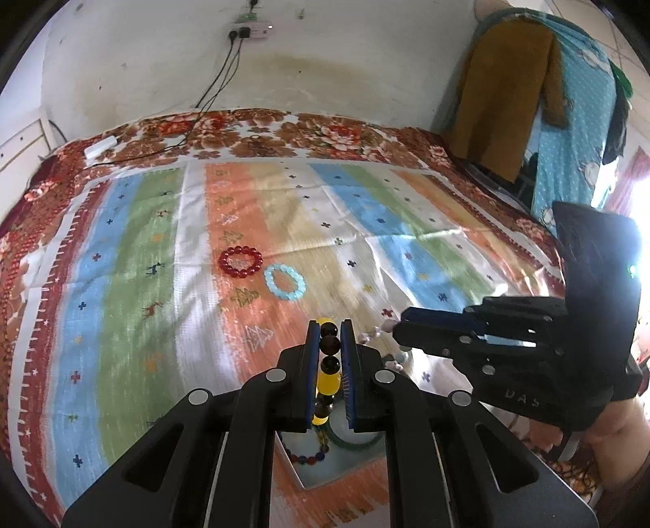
**Question:** the depth at the striped bedspread at (142,284)? Use cm. Use a full sentence.
**Answer:** From the lens, the striped bedspread at (142,284) is about 30.1 cm away.

**Question:** Which sits in front relative to the camera, the point at (488,92) or the point at (204,157)? Use a full sentence.
**Answer:** Comparing the point at (488,92) and the point at (204,157), the smaller distance from the camera belongs to the point at (204,157).

**Question:** For the point at (267,181) and the point at (483,447), which is farther from the camera? Use a full sentence.
**Answer:** As for the point at (267,181) and the point at (483,447), the farther away is the point at (267,181).

**Question:** What distance separates the point at (397,126) from the camera? Use cm. Use a full sentence.
**Answer:** The estimated depth of the point at (397,126) from the camera is 117.2 cm.

**Question:** Compute the depth of the point at (472,328) in camera coordinates. Use cm. Use a full sentence.
**Answer:** Measured from the camera, the point at (472,328) is 13.5 cm away.

